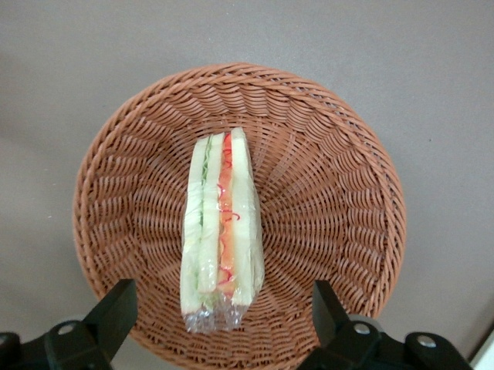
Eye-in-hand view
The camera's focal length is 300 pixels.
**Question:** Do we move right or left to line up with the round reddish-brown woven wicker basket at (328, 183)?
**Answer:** right

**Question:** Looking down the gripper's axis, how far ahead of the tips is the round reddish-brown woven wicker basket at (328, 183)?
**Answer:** ~13.1 cm

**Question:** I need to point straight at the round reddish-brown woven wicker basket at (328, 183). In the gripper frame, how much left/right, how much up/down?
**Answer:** 8.9 cm right, then 3.7 cm up

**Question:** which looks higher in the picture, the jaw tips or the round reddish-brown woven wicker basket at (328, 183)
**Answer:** the round reddish-brown woven wicker basket at (328, 183)

